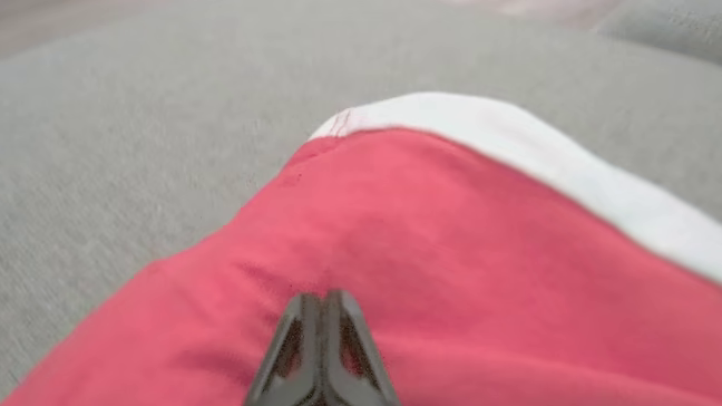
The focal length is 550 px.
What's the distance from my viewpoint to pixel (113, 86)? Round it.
~0.29 metres.
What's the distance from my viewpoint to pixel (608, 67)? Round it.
~0.29 metres.
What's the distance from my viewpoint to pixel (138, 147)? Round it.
~0.23 metres.
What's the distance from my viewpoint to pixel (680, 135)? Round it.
~0.23 metres.
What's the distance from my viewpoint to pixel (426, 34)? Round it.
~0.33 metres.
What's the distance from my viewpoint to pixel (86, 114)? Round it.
~0.26 metres.
